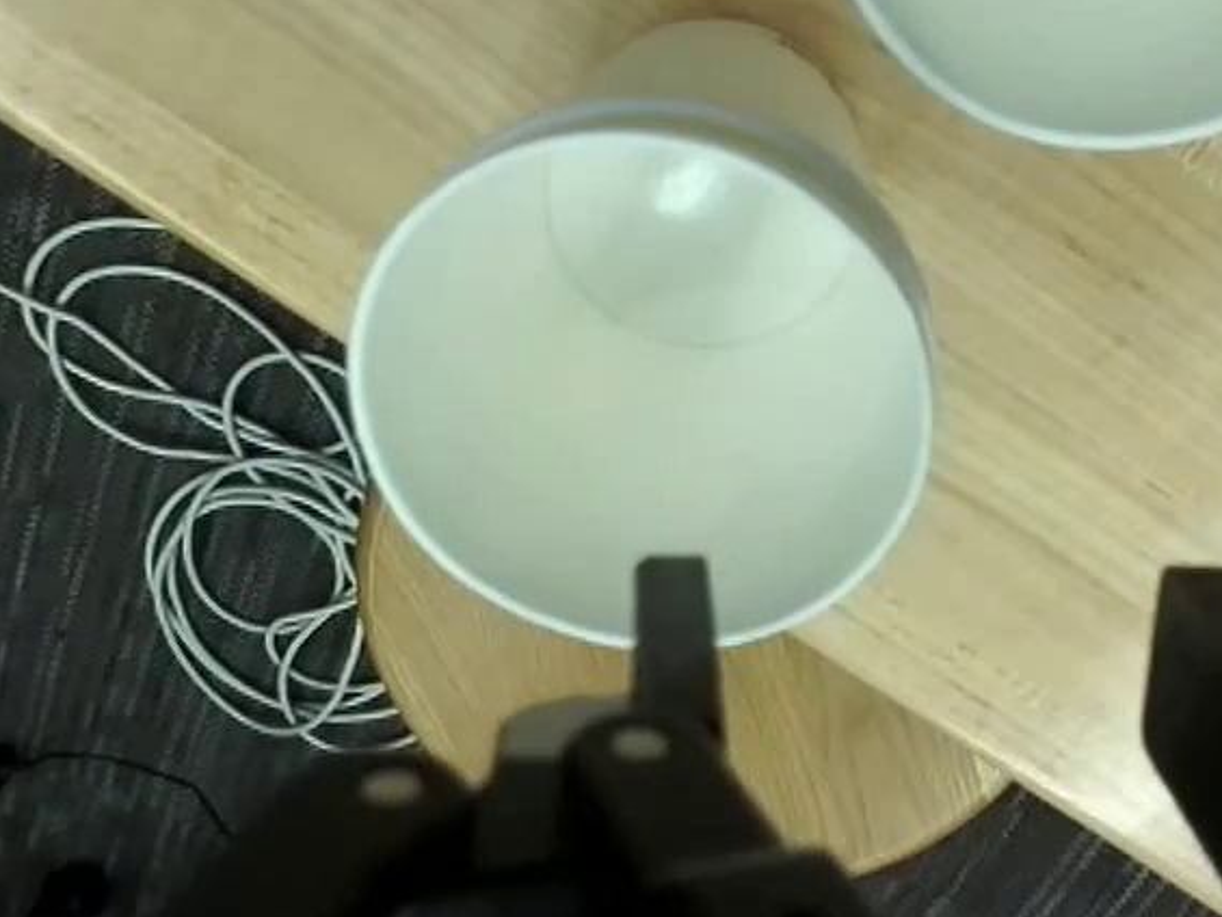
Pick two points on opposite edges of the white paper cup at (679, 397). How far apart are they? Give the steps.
Real size ≈ 7.7 cm
Opposite edges: (498, 136), (824, 607)
Size in pixels = √((824 - 498)² + (607 - 136)²) = 573 px
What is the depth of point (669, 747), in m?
0.12
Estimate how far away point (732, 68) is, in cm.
24.0
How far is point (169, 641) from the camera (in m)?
1.61
